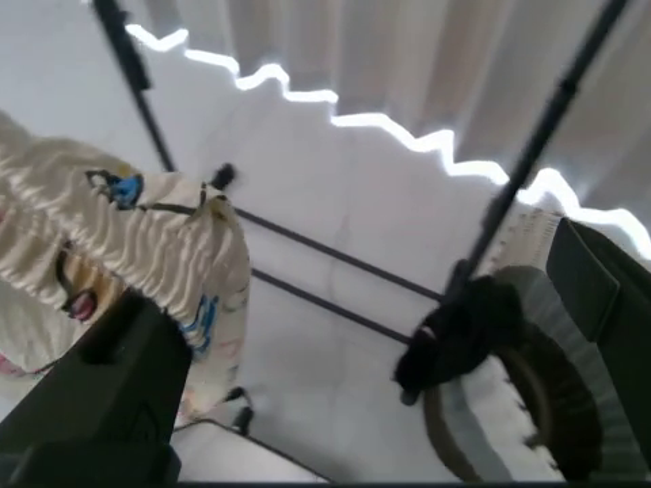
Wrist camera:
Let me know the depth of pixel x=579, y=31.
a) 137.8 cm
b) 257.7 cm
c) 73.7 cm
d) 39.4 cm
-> c
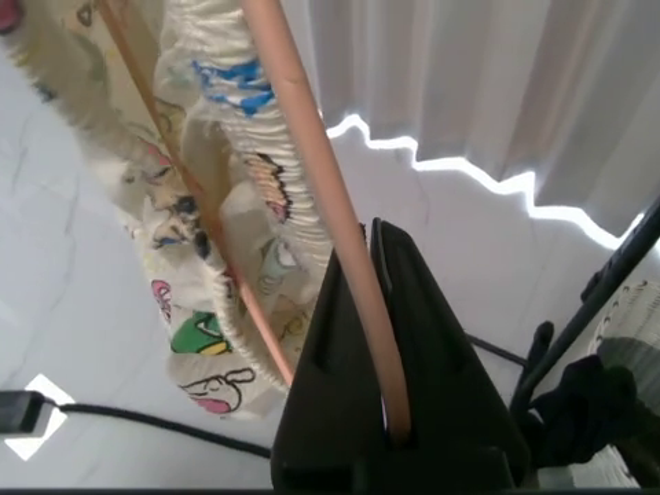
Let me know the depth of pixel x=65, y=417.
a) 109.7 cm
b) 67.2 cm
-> a
